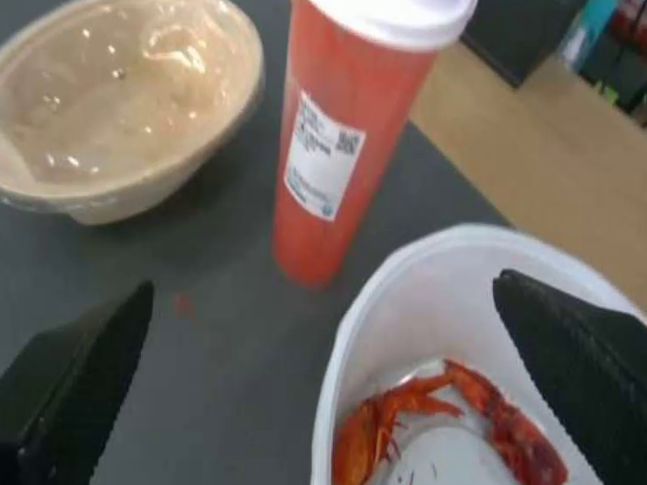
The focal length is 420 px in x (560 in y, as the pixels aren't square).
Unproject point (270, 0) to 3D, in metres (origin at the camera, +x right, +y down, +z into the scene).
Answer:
(-0.063, -0.211, 0.486)

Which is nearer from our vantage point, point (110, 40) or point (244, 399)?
point (244, 399)

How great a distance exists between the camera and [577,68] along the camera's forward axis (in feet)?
2.636

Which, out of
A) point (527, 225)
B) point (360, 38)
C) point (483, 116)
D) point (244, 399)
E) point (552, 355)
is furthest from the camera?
point (483, 116)

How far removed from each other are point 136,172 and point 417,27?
6.70 inches

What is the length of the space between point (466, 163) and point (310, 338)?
0.764ft

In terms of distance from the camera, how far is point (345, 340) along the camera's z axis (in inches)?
8.10

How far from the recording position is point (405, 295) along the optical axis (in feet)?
0.843

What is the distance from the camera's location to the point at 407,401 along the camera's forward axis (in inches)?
11.01

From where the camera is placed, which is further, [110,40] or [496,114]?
[496,114]

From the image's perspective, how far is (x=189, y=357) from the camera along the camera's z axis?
0.902 ft

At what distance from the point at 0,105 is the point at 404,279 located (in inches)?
10.67

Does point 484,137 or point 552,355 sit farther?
point 484,137

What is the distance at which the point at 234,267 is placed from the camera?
1.034ft

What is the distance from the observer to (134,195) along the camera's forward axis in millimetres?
247

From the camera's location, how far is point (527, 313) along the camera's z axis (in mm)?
109

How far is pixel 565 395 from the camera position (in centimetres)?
9.8

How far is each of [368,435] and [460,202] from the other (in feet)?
0.710

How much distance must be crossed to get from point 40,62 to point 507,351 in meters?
0.365

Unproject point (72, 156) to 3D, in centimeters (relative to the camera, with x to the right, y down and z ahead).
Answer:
(-18.5, -4.8, 29.5)

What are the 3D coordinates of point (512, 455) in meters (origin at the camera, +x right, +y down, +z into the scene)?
(0.122, 0.104, 0.282)

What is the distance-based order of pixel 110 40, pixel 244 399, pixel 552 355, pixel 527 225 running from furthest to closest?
pixel 527 225 > pixel 110 40 > pixel 244 399 > pixel 552 355

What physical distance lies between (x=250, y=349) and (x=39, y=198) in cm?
14.8
